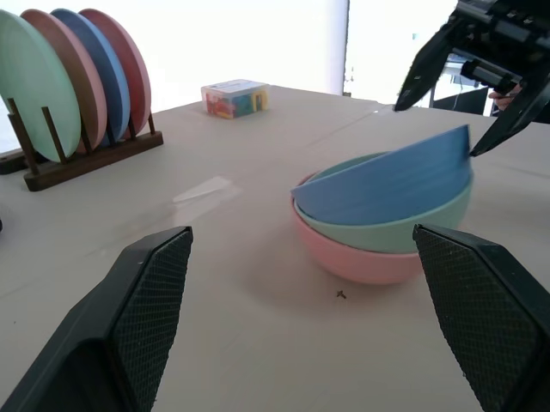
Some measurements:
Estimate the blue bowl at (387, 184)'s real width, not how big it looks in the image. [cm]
It's about 4.3 cm across.

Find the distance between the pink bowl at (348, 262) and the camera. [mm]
Roughly 244 mm.

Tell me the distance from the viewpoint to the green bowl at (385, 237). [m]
0.223 m.

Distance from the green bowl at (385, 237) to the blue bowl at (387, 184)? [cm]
They're about 3.5 cm apart.

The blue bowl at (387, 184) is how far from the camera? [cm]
Depth: 21.3 cm.

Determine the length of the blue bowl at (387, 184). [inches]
Around 4.6 in, longest side.

